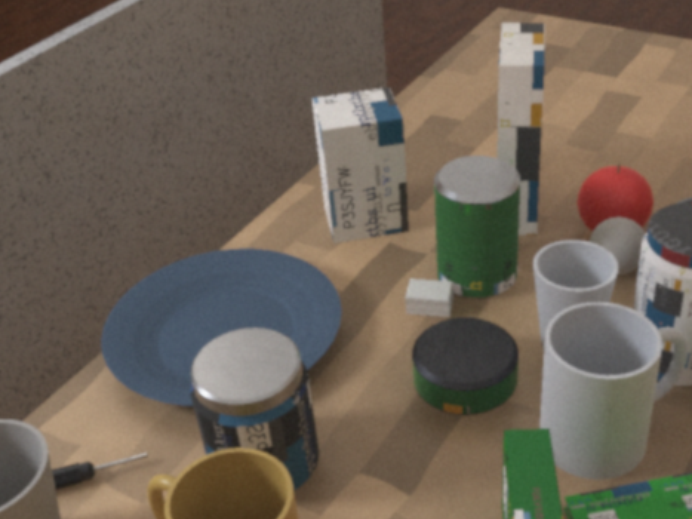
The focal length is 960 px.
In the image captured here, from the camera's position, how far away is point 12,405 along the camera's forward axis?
1.057m

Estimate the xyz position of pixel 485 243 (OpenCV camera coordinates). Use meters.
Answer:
(0.119, -0.013, 0.818)

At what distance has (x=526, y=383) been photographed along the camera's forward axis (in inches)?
30.31

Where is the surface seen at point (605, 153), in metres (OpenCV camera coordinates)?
(0.284, -0.116, 1.039)

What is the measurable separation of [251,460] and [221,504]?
4.6cm

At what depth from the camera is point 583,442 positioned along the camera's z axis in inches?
26.27

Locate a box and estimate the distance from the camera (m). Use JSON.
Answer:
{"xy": [532, 518], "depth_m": 0.566}

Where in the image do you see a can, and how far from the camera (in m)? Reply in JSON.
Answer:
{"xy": [477, 226], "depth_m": 0.807}

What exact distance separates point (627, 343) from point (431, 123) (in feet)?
1.615

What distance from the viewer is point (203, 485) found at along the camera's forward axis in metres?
0.611

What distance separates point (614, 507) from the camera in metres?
0.650

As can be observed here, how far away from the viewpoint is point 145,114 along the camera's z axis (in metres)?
1.114

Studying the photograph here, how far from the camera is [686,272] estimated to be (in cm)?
68.4

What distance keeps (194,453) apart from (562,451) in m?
0.278

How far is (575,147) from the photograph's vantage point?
3.456ft
